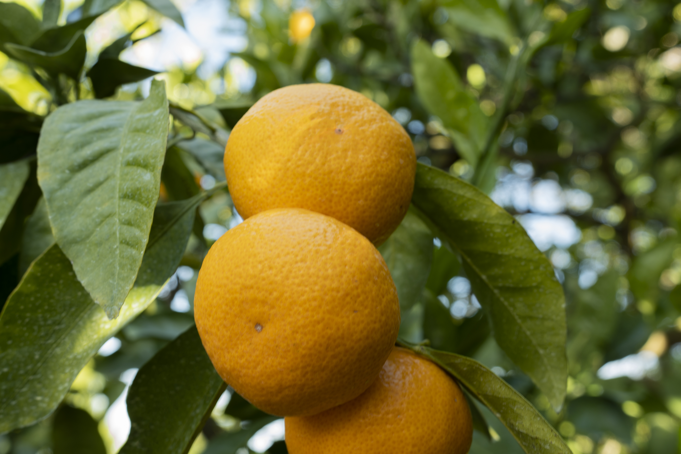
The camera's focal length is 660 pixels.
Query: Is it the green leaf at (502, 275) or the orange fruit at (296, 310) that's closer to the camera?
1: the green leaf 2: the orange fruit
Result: 2
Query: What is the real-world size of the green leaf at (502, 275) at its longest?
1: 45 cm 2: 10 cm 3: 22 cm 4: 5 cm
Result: 2
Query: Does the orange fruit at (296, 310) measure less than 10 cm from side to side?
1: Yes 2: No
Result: 1
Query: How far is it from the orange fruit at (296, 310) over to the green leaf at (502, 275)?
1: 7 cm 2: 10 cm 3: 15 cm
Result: 2
